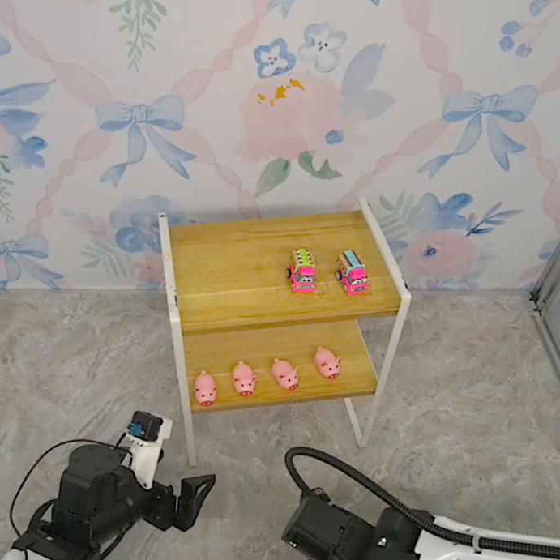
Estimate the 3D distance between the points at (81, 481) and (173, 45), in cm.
65.1
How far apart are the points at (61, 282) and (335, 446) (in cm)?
64.9
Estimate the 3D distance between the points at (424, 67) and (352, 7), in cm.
14.7
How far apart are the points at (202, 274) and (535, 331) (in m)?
0.759
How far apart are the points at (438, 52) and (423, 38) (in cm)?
3.2
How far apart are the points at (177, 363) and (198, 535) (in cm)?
30.2
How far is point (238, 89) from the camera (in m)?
0.943
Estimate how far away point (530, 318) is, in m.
1.205
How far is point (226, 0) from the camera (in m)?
0.844
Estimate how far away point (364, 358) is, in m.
0.917
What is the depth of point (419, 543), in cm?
57.9
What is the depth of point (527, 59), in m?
0.900
